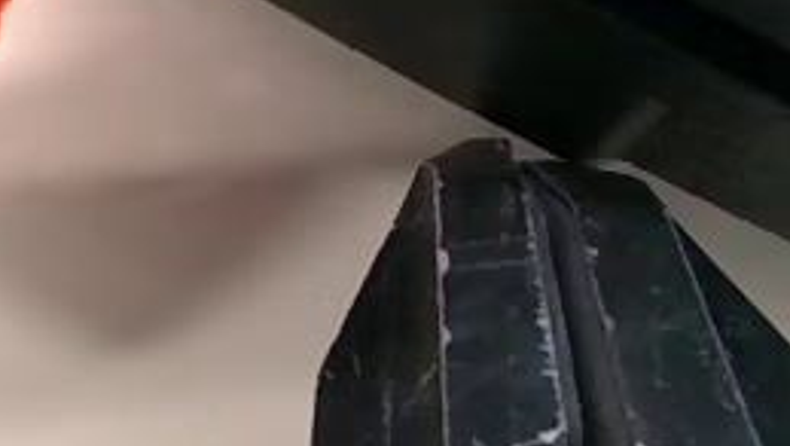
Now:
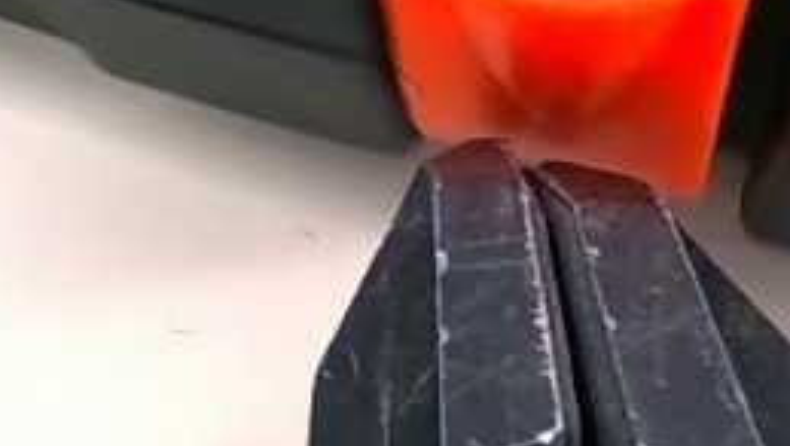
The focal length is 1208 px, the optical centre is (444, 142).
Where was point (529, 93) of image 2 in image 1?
moved
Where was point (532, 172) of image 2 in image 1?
on the gripper
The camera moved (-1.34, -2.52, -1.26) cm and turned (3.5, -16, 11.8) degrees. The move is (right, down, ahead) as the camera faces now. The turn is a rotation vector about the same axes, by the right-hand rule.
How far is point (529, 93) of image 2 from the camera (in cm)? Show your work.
Same point in image 1: it moved, so can't triangulate
Depth ≈ 9.1 cm
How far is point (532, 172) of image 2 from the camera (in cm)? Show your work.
Same point in image 1: it moves with the camera, so can't triangulate
Depth ≈ 9.3 cm
